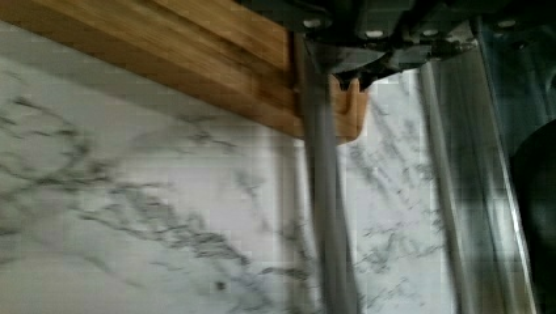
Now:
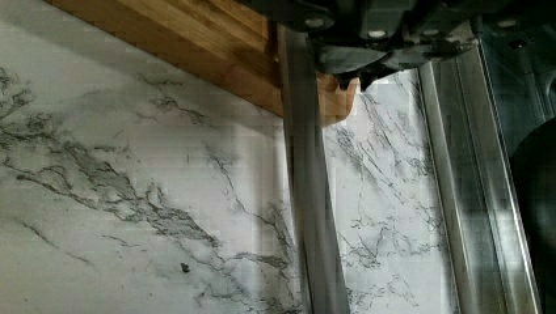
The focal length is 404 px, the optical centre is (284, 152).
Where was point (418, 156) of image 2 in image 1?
[425, 161]
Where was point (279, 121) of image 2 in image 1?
[299, 142]
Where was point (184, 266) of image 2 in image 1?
[219, 284]
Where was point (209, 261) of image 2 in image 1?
[240, 278]
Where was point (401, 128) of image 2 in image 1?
[409, 136]
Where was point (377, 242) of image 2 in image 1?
[386, 248]
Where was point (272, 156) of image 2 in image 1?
[292, 176]
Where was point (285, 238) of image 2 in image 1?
[304, 252]
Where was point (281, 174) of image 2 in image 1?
[300, 193]
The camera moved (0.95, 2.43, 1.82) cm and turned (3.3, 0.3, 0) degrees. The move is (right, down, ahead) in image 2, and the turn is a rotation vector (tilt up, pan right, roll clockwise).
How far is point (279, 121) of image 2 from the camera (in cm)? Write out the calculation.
Match in image 1: (299, 142)
Lens distortion: small
Without the rotation = (299, 142) rotated by (-3.3, -0.3, 0) degrees = (297, 165)
Disparity in y = 165 − 121 = 44 px
Pixels from centre = 165 − 152 = 13 px
Depth = (focal length × move down − pixels from centre × move ahead) / disparity = (404 × 2.43 − 13 × 1.82) / 44 = (981.72 − 23.66) / 44 = 958.06 / 44 = 21.8 cm
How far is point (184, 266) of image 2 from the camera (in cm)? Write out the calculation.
Match in image 1: (219, 284)
Lens distortion: small
Without the rotation = (219, 284) rotated by (-3.3, -0.3, 0) degrees = (215, 310)
Disparity in y = 310 − 266 = 44 px
Pixels from centre = 310 − 152 = 158 px
Depth = (focal length × move down − pixels from centre × move ahead) / disparity = (404 × 2.43 − 158 × 1.82) / 44 = (981.72 − 287.56) / 44 = 694.16 / 44 = 15.8 cm
